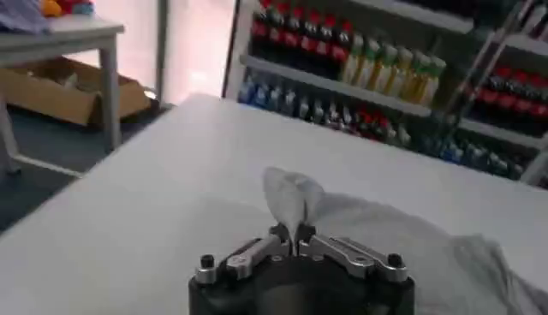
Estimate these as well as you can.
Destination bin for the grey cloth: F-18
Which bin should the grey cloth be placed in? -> Bin F-18
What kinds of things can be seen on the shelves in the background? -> Rows of drink bottles
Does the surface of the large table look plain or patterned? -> The tabletop looks plain, with no pattern on it.
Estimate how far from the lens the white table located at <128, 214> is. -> From the viewpoint of this photo, the white table located at <128, 214> is 26.2 cm away.
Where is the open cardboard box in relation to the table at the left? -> The cardboard box is on the floor, under and beside the table at the left.
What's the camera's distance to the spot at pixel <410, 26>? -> The z-distance from the camera to the spot at pixel <410, 26> is 140.6 cm.
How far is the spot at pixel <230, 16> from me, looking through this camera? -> The distance from the camera to the spot at pixel <230, 16> is 177.1 cm.
